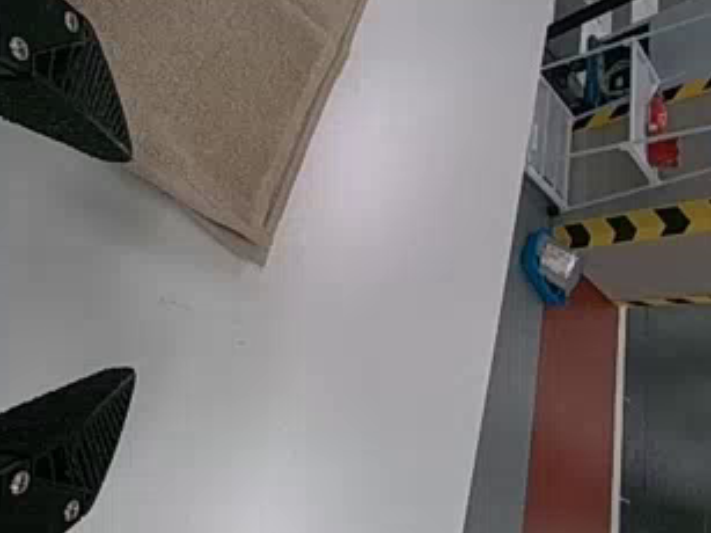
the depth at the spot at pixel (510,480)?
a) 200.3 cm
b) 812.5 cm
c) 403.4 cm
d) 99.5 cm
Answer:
a
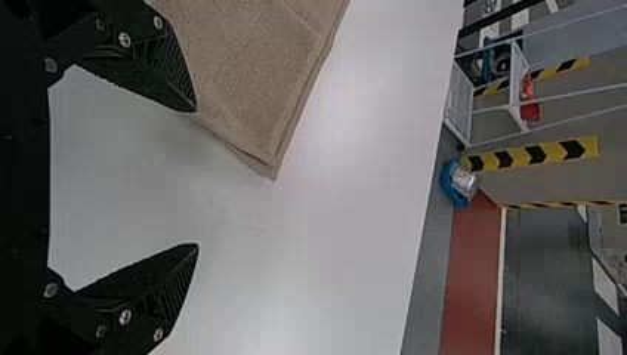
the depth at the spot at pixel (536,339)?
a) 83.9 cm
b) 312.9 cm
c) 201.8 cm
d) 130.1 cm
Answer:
b
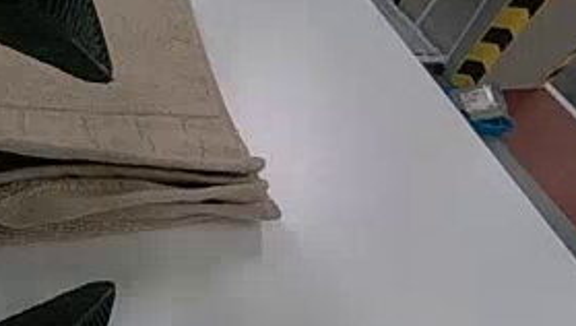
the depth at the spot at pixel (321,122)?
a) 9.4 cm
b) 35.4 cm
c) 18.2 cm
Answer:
b
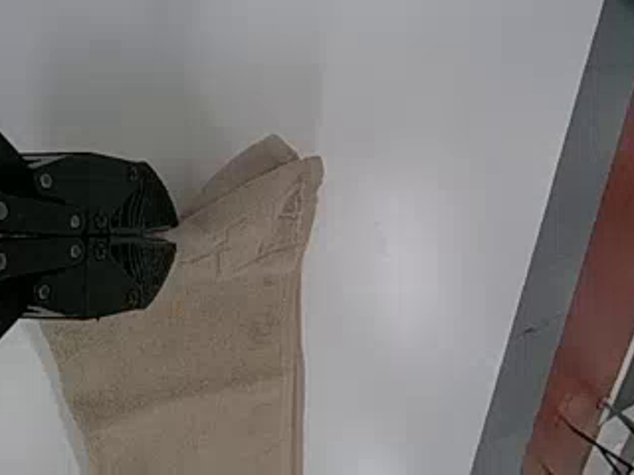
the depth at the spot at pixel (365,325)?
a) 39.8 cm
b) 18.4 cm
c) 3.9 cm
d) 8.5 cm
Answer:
a
